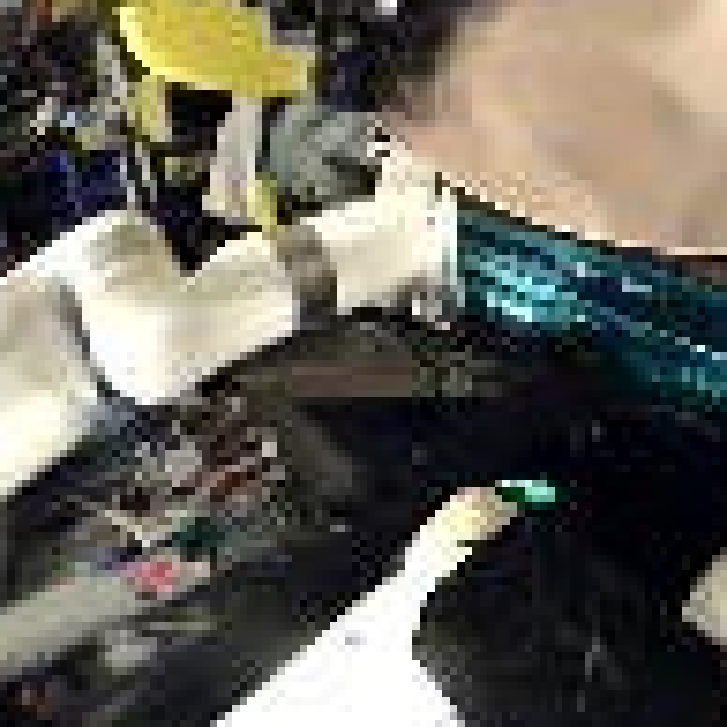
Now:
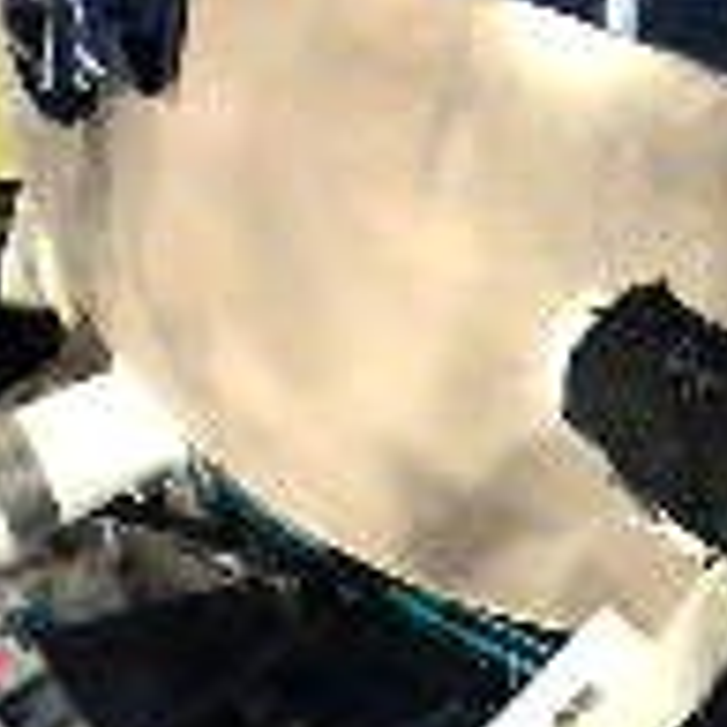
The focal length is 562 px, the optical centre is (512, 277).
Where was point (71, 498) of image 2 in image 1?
[348, 287]
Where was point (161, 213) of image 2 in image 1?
[486, 14]
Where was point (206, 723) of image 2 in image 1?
[473, 440]
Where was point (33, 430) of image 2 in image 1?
[324, 232]
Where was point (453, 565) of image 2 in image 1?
[722, 226]
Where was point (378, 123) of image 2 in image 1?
out of view
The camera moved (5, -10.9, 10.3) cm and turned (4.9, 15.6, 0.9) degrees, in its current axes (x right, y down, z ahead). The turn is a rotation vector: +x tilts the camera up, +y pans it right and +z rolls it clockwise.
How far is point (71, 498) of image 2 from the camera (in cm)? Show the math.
In image 1: (348, 287)
Lens distortion: too large to triangulate
Depth by eye: about 32.6 cm
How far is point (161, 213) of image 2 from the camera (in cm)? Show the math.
In image 1: (486, 14)
Lens distortion: too large to triangulate
Depth by eye: about 23.3 cm
